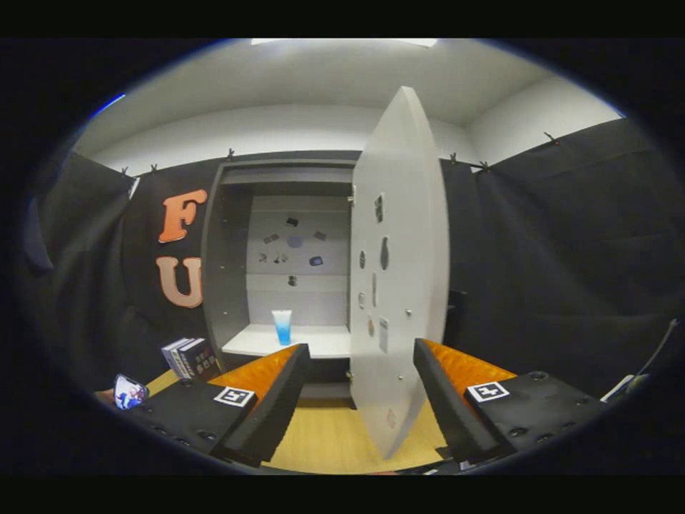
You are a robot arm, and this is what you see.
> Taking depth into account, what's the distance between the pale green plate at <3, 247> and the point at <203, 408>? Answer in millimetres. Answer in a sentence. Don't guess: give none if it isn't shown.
none
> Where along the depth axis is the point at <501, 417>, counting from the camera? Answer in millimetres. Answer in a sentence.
That's 47 millimetres.
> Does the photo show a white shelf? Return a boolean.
True
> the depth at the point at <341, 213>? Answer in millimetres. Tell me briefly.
Estimated at 859 millimetres.
